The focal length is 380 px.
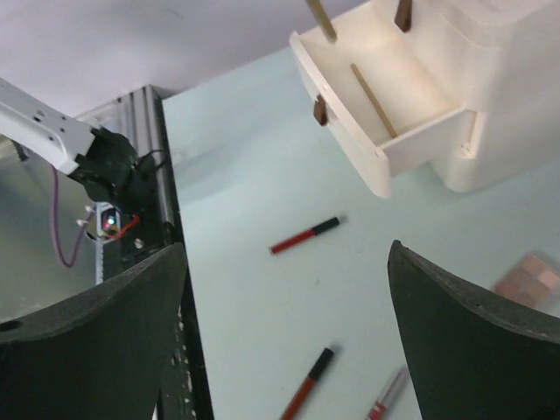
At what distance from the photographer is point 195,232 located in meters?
0.58

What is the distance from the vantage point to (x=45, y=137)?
0.48 metres

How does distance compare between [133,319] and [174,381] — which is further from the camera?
[174,381]

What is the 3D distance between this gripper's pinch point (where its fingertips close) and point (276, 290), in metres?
0.36

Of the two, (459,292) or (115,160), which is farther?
(115,160)

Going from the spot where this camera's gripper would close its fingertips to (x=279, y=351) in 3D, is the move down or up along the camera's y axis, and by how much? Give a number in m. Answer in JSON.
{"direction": "down", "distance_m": 0.155}

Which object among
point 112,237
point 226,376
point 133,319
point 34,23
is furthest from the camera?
point 34,23

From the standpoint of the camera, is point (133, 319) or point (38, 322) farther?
point (133, 319)

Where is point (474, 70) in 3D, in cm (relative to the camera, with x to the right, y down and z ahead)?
(17.9, -12.8, 34.0)

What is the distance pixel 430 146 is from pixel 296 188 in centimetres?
21.9

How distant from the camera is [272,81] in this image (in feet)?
2.35

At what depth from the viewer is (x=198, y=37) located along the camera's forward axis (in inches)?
29.83

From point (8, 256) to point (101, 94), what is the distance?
0.37m

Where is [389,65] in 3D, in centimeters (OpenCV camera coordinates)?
(15.7, -20.6, 53.2)

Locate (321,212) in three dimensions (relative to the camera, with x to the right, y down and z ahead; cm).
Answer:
(6.0, 0.3, 54.1)

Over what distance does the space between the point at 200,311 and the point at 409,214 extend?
0.31m

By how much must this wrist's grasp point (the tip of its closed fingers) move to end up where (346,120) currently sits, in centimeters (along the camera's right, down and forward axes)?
(7.2, -11.7, 27.1)

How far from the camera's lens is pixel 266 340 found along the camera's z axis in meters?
0.47

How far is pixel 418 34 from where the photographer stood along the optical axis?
1.338 feet

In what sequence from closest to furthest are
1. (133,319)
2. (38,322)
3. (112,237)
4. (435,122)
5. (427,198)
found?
(38,322) → (133,319) → (435,122) → (427,198) → (112,237)

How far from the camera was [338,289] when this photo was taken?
47.7 cm

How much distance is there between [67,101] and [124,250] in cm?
41.1

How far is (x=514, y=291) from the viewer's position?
0.42 meters

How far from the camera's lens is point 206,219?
1.939ft

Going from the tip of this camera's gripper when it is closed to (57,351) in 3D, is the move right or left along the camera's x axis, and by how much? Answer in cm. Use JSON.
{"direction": "left", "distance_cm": 4.1}

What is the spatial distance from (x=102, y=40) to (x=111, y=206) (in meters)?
0.33

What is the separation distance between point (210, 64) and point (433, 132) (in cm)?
57.0
